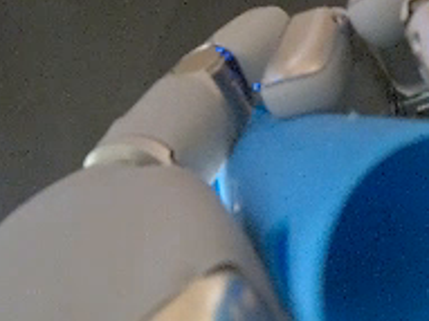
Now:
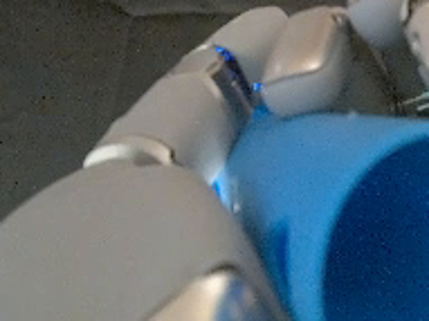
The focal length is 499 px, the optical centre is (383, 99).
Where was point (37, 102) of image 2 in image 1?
out of view
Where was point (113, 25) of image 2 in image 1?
out of view
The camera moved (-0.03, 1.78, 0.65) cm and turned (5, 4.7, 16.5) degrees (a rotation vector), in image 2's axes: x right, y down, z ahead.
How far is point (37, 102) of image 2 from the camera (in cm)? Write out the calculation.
In image 1: out of view, so can't triangulate
Estimated depth ≈ 58.2 cm
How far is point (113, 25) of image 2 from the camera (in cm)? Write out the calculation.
In image 1: out of view, so can't triangulate
Estimated depth ≈ 58.0 cm
